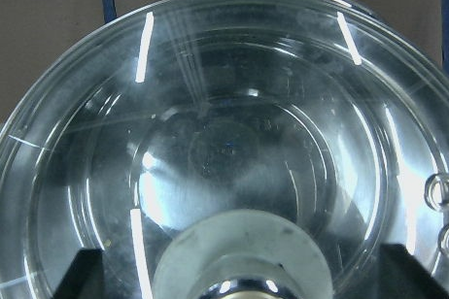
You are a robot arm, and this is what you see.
Q1. how far is the lid off the gripper line vertically in the hand cam
A1. Offset is 2.0 centimeters up.

Q2. Approach-axis distance from fingertips to the lid, please.
A2. Roughly 11.7 centimeters ahead of the tips.

Q3. Sideways move to line up with the lid, please.
A3. Close to 2.8 centimeters right.

